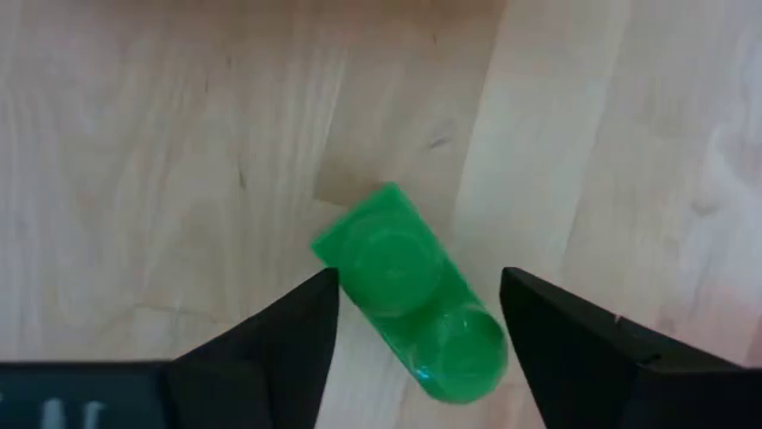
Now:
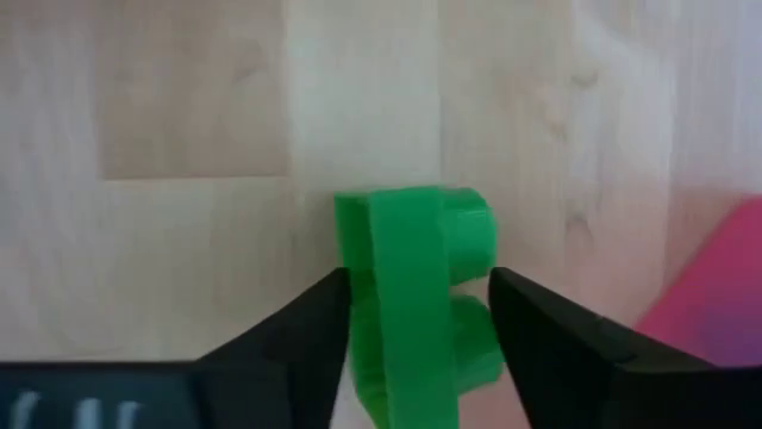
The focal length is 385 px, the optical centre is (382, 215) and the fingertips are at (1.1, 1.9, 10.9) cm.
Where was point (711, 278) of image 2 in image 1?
out of view
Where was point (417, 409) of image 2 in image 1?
out of view
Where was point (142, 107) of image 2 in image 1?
[356, 150]
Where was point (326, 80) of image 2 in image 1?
[496, 161]
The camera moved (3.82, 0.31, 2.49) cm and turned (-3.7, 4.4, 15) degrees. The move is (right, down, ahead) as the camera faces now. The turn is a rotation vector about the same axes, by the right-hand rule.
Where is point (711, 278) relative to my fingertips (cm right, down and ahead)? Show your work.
In image 1: out of view, so can't triangulate
Depth ≈ 13.6 cm
Right of the camera ≈ 11.8 cm
Down from the camera ≈ 2.2 cm
Offset = (right, down, depth) - fingertips = (11.8, 2.2, 13.6) - (1.1, 1.9, 10.9) = (10.7, 0.3, 2.7) cm
If I closed now, would that point be between the fingertips? no
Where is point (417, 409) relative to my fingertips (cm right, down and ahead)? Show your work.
In image 1: out of view, so can't triangulate
Depth ≈ 8.9 cm
Right of the camera = (x - centre x) · depth / focal length = (417 - 382) · 8.9 / 385 = 0.8 cm
Down from the camera = (y - centre y) · depth / focal length = (409 - 215) · 8.9 / 385 = 4.5 cm
Offset = (right, down, depth) - fingertips = (0.8, 4.5, 8.9) - (1.1, 1.9, 10.9) = (-0.3, 2.6, -2.0) cm
If I closed now, would that point be between the fingertips? maybe
